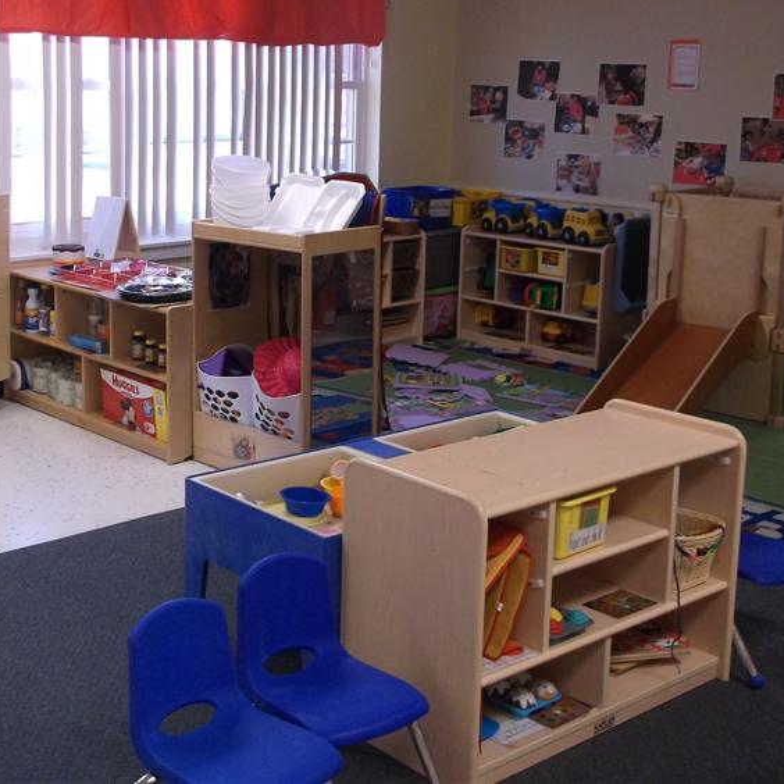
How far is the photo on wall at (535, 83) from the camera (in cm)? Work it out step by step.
Edge pixels: (516, 80), (559, 80)
Physical size ≈ 27.8 cm
Size in pixels = 559 − 516 = 43 px
Focal length ≈ 1260 px
Distance from the camera = focal length × physical size / size in pixels = 1260 × 27.8 / 43 = 814.6 cm
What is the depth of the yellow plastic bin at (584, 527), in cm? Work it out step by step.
Edge pixels: (614, 487), (555, 559)
Physical size ≈ 24.0 cm
Size in pixels = √((614 − 555)² + (559 − 487)²) = 93 px
Distance from the camera = focal length × physical size / size in pixels = 1260 × 24.0 / 93 = 325.2 cm
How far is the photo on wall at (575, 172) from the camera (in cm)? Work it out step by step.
Edge pixels: (555, 174), (601, 174)
Physical size ≈ 29.1 cm
Size in pixels = 601 − 555 = 46 px
Distance from the camera = focal length × physical size / size in pixels = 1260 × 29.1 / 46 = 797.1 cm
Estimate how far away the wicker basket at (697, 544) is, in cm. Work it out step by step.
Edge pixels: (691, 510), (684, 590)
Physical size ≈ 23.2 cm
Size in pixels = √((691 − 684)² + (590 − 510)²) = 80 px
Distance from the camera = focal length × physical size / size in pixels = 1260 × 23.2 / 80 = 365.4 cm
